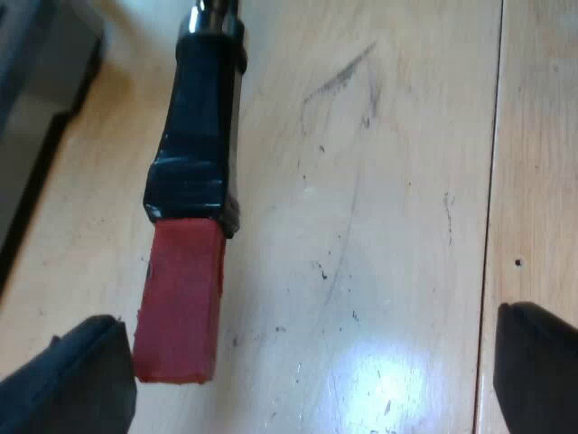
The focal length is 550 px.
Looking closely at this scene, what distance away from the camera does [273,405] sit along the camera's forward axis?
26.7 cm

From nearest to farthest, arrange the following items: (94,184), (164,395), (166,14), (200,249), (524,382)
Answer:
1. (524,382)
2. (200,249)
3. (164,395)
4. (94,184)
5. (166,14)

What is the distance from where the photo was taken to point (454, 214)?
297mm

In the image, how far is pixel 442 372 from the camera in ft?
0.870

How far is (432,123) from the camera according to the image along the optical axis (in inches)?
12.62

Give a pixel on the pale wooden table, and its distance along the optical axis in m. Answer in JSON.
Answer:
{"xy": [388, 181], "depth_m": 0.308}

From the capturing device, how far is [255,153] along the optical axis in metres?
0.324

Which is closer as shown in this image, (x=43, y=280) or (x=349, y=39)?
(x=43, y=280)

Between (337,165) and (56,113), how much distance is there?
0.546 feet

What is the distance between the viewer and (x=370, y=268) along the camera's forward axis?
28.9cm

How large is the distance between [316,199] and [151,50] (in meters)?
0.158

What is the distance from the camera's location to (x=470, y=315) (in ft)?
0.901

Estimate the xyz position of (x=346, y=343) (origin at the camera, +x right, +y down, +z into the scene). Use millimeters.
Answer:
(25, 56, 275)

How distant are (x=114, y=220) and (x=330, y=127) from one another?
0.450ft

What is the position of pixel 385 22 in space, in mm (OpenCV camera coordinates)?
(57, -134, 354)

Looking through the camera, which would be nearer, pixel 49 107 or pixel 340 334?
pixel 340 334

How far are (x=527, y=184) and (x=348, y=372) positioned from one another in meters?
0.141

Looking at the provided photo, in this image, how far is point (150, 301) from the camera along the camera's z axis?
142mm
